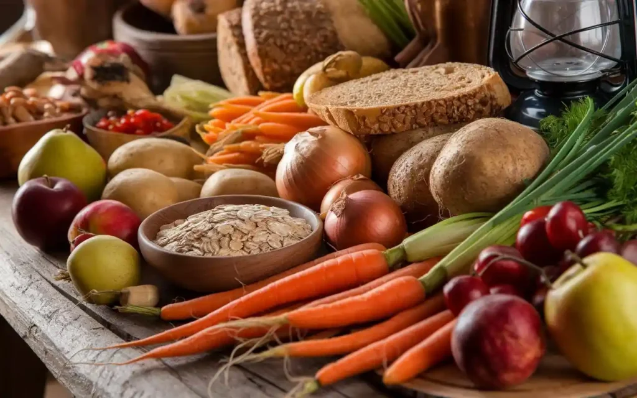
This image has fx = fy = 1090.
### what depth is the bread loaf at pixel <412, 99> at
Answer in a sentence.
The camera is separated from the bread loaf at pixel <412, 99> by 91.8 centimetres.

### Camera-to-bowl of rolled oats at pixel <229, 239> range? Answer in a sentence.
The bowl of rolled oats at pixel <229, 239> has a depth from the camera of 80.2 centimetres.

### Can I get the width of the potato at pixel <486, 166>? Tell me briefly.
The potato at pixel <486, 166> is approximately 8.8 centimetres in width.

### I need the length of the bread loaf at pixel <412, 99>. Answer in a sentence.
At full length, the bread loaf at pixel <412, 99> measures close to 16.7 centimetres.

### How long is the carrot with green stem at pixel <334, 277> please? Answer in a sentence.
The maximum extent of the carrot with green stem at pixel <334, 277> is roughly 27.8 centimetres.

